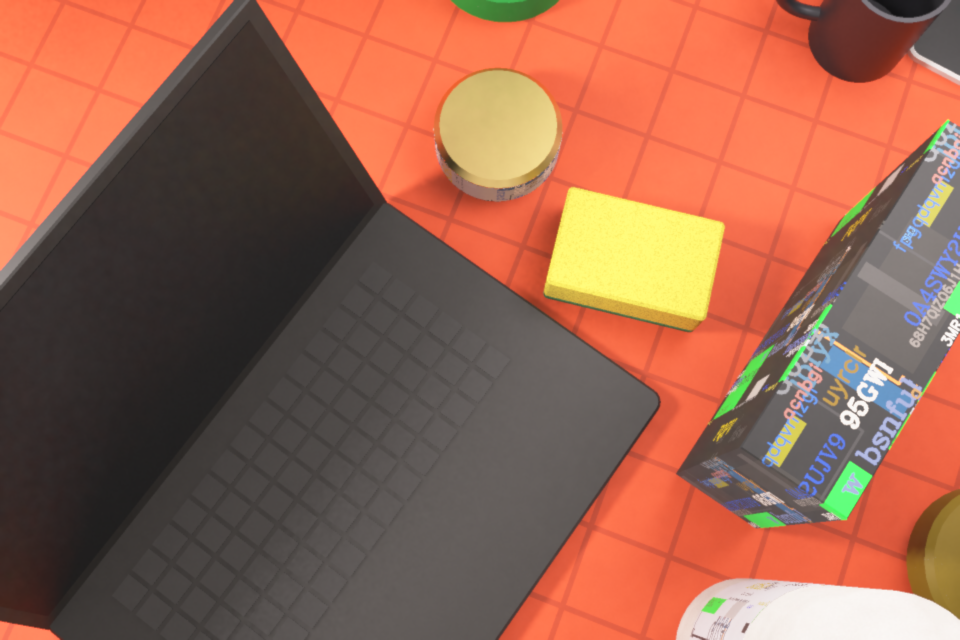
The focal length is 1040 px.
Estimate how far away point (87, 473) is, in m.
0.589
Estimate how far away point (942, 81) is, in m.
0.727
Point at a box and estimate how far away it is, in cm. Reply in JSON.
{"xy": [843, 354], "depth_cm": 51.3}
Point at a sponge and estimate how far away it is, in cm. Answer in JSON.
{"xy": [634, 260], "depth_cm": 65.7}
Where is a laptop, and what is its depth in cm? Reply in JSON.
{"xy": [279, 389], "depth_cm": 66.5}
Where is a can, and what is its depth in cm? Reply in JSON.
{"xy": [497, 134], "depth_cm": 68.1}
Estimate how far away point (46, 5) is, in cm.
73.9
